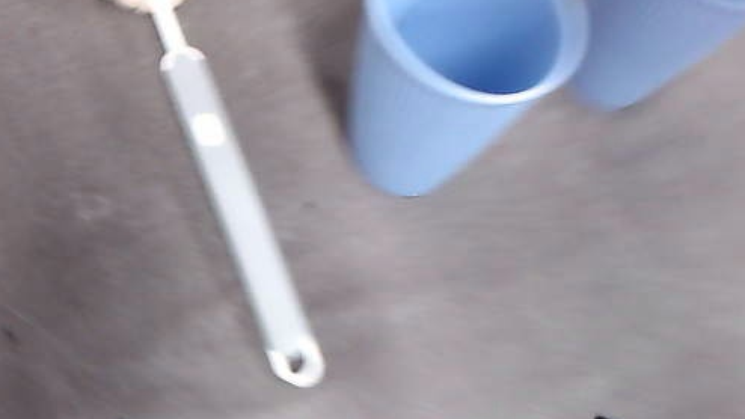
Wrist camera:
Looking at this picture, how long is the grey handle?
17.1 centimeters.
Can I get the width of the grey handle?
About 2.1 centimeters, judging by the image.
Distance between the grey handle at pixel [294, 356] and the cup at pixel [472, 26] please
About 17.0 centimeters apart.
